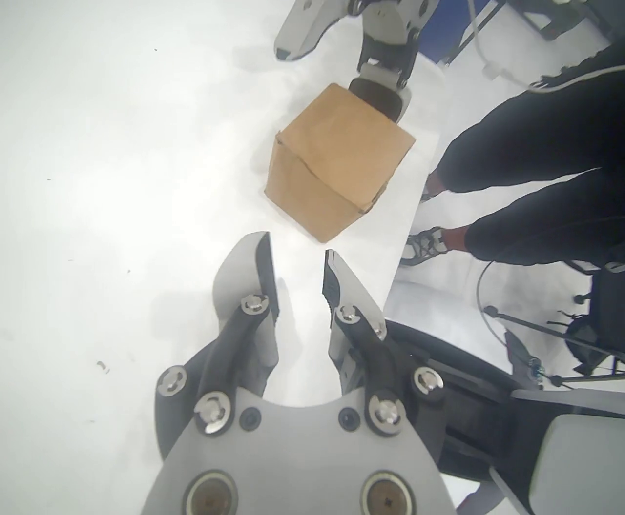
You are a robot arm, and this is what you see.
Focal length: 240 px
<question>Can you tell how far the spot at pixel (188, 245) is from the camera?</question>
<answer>209 mm</answer>
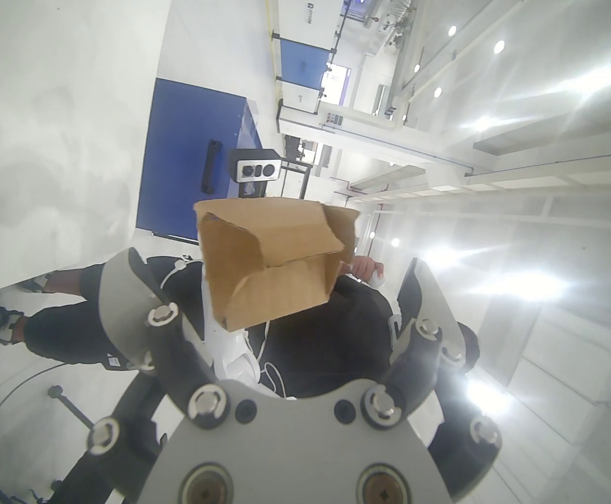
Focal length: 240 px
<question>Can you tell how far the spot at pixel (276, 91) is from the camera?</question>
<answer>4935 mm</answer>
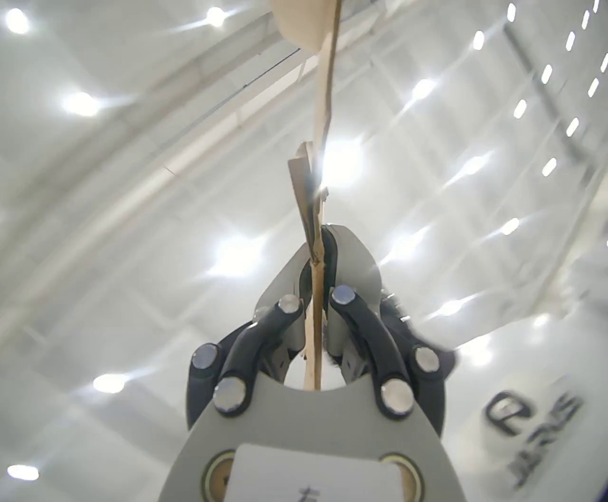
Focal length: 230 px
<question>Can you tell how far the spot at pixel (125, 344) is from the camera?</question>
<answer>3918 mm</answer>
